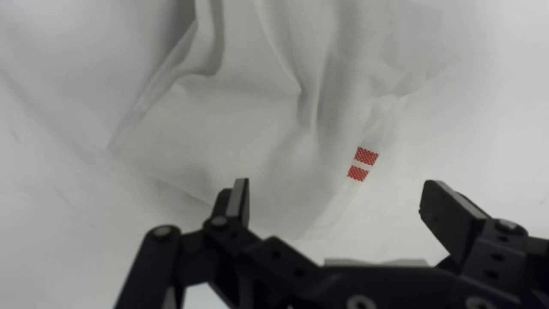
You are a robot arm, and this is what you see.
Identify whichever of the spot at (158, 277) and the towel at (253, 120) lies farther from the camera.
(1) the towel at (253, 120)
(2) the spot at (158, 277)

1

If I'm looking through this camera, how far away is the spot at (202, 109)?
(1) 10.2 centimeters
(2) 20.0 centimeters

2

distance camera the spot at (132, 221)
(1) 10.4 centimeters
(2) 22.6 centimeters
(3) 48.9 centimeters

2

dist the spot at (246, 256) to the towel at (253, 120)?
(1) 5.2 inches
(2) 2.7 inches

1

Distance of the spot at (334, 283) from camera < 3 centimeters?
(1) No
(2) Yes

1

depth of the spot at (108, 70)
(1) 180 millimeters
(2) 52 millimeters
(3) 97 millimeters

1

